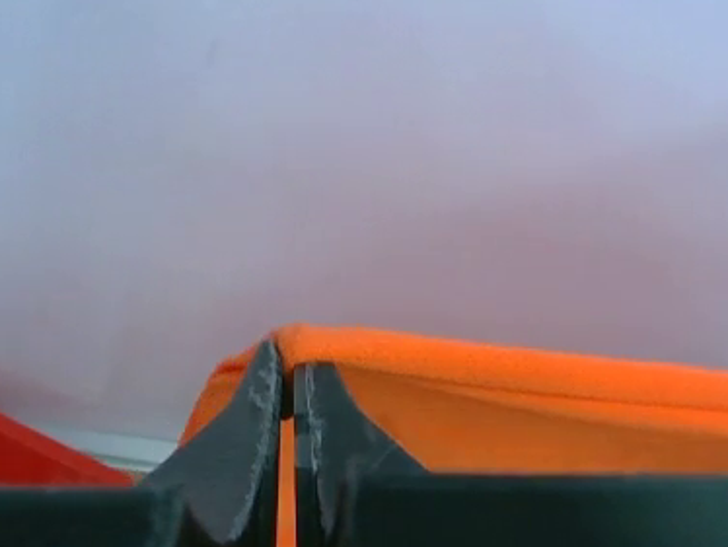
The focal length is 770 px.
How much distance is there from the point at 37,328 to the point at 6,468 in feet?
0.368

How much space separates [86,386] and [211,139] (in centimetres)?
27.3

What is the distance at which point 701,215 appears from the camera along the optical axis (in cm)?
49.7

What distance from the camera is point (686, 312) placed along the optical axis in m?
0.567

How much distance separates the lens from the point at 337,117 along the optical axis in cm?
42.5

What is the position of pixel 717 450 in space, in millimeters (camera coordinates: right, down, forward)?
(93, 47, 208)

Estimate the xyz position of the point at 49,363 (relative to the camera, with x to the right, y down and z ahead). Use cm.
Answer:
(-24.3, 6.9, 57.5)

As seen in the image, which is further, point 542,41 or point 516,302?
point 516,302

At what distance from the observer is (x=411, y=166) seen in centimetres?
45.3

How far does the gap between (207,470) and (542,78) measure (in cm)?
37.0

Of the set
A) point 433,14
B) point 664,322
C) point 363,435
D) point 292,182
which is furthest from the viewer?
point 664,322

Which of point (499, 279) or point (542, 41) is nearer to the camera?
point (542, 41)

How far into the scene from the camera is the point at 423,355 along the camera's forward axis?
0.552 feet

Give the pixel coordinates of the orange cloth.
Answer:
(604, 407)

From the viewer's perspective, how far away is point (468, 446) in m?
0.195

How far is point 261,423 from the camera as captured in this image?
0.338 feet

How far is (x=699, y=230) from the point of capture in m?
0.507

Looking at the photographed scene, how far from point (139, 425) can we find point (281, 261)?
236mm
